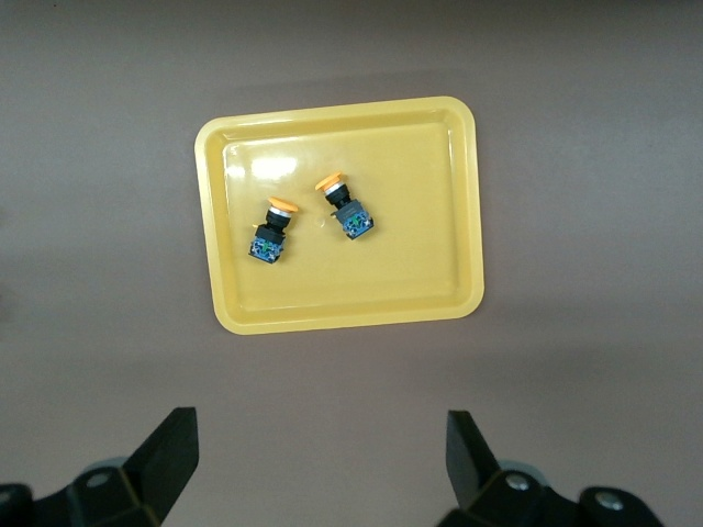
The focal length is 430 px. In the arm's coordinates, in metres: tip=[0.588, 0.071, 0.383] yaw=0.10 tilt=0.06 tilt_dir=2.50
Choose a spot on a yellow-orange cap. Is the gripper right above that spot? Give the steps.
Yellow-orange cap: pixel (335, 178)
Where the gripper would land: (355, 287)
Gap right in the picture ≈ -0.021 m
Gap up in the picture ≈ 0.136 m
Picture right, in the arm's axes = (cos(yaw), sin(yaw)) = (cos(0.10), sin(0.10)) = (0.995, 0.100)
Picture up, in the arm's axes = (-sin(yaw), cos(yaw)) = (-0.100, 0.995)
Move = gap right * picture right + gap up * picture up = -0.021 * (0.995, 0.100) + 0.136 * (-0.100, 0.995) = (-0.034, 0.133) m
Target = tip + move = (0.588, 0.071) + (-0.034, 0.133) = (0.554, 0.204) m
Length of the move = sqrt((-0.034)^2 + 0.133^2) = 0.137 m
Lined up (within 0.02 m)? 0.137 >= 0.02, so no
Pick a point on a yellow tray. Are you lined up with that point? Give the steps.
Yellow tray: pixel (403, 154)
Where the gripper would land: (355, 287)
Gap right in the picture ≈ 0.063 m
Gap up in the picture ≈ 0.168 m
Picture right, in the arm's axes = (cos(yaw), sin(yaw)) = (cos(0.10), sin(0.10)) = (0.995, 0.100)
Picture up, in the arm's axes = (-sin(yaw), cos(yaw)) = (-0.100, 0.995)
Move = gap right * picture right + gap up * picture up = 0.063 * (0.995, 0.100) + 0.168 * (-0.100, 0.995) = (0.046, 0.173) m
Target = tip + move = (0.588, 0.071) + (0.046, 0.173) = (0.634, 0.244) m
Length of the move = sqrt(0.046^2 + 0.173^2) = 0.179 m
Lined up (within 0.02 m)? 0.179 >= 0.02, so no
